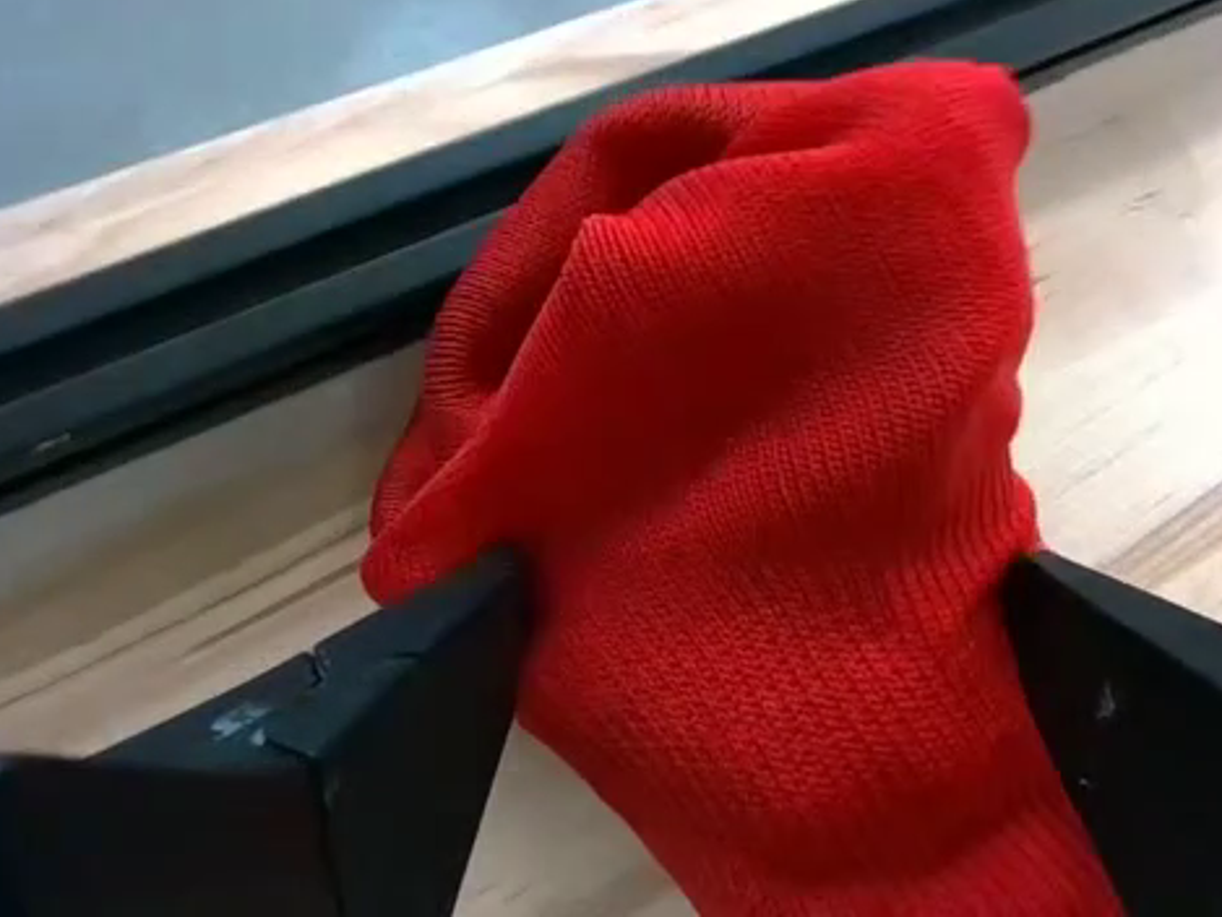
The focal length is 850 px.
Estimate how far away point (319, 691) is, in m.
0.068
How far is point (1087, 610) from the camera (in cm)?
8.6
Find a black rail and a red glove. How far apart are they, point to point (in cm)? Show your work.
Black rail: pixel (243, 306), depth ≈ 11.1 cm
Red glove: pixel (751, 475), depth ≈ 9.2 cm
Gap across the image ≈ 6.9 cm
Depth gap = 11.1 − 9.2 = 1.9 cm
Straight-line distance = √(gap across the image² + depth gap²) = √(6.9² + 1.9²) = 7.2 cm
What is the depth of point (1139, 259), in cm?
15.6
